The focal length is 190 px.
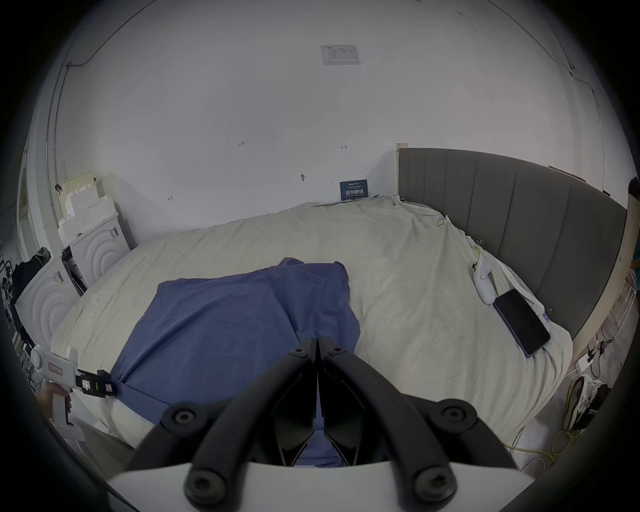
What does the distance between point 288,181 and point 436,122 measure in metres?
1.106

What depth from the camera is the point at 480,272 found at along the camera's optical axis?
347 millimetres

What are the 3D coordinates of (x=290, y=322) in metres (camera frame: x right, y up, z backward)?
(-0.059, -0.130, -0.359)

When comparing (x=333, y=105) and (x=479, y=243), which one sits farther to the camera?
(x=333, y=105)

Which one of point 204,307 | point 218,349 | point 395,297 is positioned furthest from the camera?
point 204,307

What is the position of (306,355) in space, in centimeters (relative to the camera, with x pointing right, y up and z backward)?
(-0.7, -4.7, -8.3)

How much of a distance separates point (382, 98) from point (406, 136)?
0.292m

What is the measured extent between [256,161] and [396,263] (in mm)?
1002

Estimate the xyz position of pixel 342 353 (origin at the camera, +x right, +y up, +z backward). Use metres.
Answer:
(0.010, -0.046, -0.083)

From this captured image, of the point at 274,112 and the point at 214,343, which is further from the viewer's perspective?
the point at 274,112

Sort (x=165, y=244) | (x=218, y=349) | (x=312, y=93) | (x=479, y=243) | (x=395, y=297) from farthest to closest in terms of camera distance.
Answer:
(x=165, y=244) > (x=312, y=93) > (x=479, y=243) > (x=395, y=297) > (x=218, y=349)

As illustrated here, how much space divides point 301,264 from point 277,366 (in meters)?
0.398

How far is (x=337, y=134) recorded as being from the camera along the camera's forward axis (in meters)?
0.978

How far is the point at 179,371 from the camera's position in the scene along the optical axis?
0.267 metres

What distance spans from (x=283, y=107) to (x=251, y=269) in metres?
0.966

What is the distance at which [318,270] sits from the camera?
458 millimetres

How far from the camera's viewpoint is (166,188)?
1.022m

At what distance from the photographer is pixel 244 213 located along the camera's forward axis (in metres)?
1.179

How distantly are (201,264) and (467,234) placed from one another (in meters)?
0.958

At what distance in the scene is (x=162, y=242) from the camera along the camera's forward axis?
1.003 m

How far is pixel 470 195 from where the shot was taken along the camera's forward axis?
1.510ft

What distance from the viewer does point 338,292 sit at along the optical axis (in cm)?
41.1
